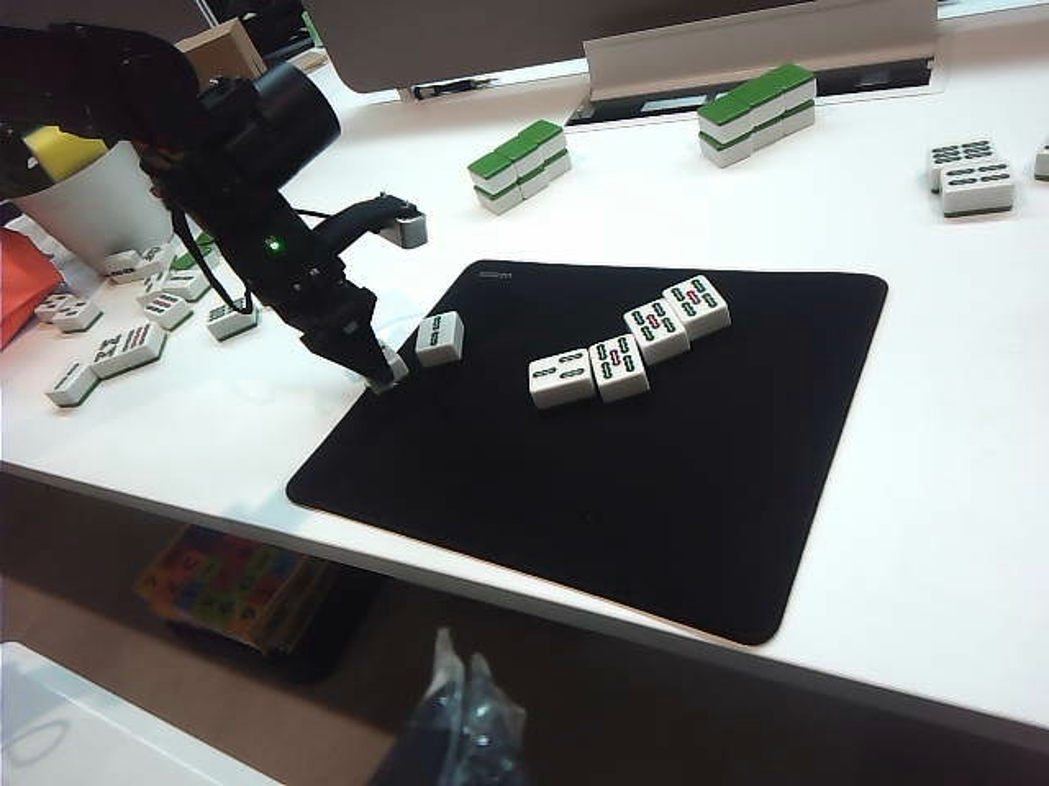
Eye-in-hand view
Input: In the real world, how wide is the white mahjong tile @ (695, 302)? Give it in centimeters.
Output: 3.4
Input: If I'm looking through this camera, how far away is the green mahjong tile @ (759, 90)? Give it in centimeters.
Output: 67.2
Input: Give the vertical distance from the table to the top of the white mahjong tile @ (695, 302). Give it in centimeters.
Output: 2.5
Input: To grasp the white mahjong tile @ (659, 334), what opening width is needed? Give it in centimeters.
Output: 3.3
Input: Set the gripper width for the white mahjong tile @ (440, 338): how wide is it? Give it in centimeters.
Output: 3.8
